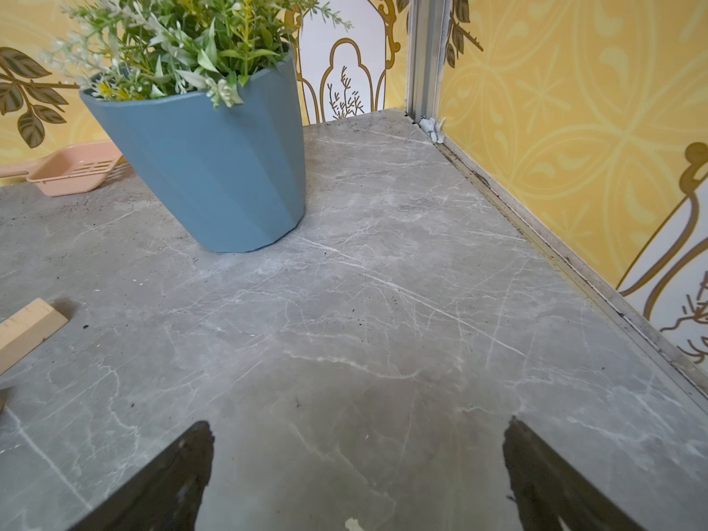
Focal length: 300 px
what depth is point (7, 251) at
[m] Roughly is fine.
0.29
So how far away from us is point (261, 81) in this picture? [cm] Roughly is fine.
18
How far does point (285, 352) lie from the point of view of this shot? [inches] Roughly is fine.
8
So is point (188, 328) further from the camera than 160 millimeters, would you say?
yep
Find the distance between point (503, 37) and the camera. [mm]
323
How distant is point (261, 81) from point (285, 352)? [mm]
158
